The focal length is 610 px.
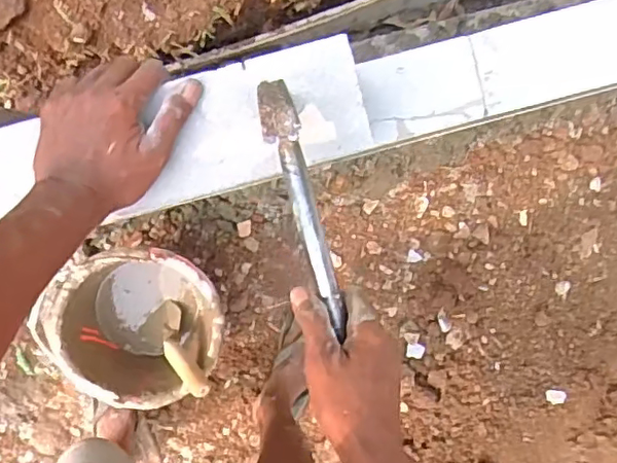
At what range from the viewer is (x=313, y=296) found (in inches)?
18.56

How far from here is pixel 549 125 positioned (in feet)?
3.894

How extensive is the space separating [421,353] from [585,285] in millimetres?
354

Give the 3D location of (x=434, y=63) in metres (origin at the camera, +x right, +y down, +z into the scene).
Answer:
(0.148, -0.197, 0.713)

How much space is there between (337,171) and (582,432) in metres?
0.683

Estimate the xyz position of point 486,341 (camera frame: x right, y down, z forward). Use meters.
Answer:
(0.360, 0.221, 1.230)

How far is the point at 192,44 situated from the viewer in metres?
1.045

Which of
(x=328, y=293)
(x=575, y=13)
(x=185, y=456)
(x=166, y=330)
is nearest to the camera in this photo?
(x=328, y=293)

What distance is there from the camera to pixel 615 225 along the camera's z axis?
120.3 centimetres

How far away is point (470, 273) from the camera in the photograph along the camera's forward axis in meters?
1.227

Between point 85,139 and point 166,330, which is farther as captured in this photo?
point 166,330

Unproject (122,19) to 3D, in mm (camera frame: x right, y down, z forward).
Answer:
(-307, -351, 1007)

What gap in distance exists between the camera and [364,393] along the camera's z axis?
0.435m

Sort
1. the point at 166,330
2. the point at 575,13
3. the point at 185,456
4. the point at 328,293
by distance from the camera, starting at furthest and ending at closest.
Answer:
the point at 185,456 → the point at 166,330 → the point at 575,13 → the point at 328,293

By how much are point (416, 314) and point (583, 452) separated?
396 millimetres

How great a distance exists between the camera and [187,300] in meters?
1.168

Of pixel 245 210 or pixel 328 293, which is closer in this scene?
pixel 328 293

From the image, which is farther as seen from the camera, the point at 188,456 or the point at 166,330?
the point at 188,456

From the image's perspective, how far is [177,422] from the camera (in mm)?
1285

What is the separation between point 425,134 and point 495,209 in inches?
21.91

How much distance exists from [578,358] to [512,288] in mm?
188

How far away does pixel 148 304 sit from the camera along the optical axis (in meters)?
1.196

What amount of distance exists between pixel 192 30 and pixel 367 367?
0.767 metres
